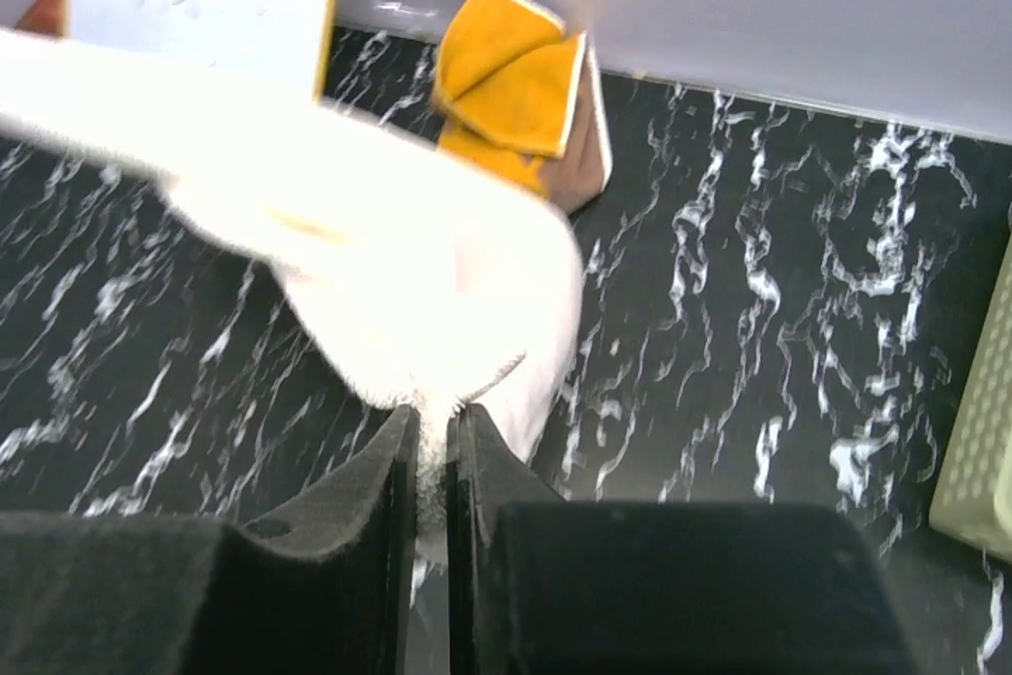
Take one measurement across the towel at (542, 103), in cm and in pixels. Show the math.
True size ≈ 16.1 cm
Endpoints: (438, 50), (607, 137)
Apparent size = sqrt((607 - 438)^2 + (137 - 50)^2) = 190 px
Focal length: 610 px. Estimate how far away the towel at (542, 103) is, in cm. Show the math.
Depth = focal length * true size / apparent size = 610 * 16.1 / 190 = 51.7 cm
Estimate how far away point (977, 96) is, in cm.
46.3
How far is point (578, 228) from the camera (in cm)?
49.7
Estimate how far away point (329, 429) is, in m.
0.466
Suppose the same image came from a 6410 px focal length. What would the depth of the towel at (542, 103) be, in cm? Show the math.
Depth = focal length * true size / apparent size = 6410 * 16.1 / 190 = 543.2 cm
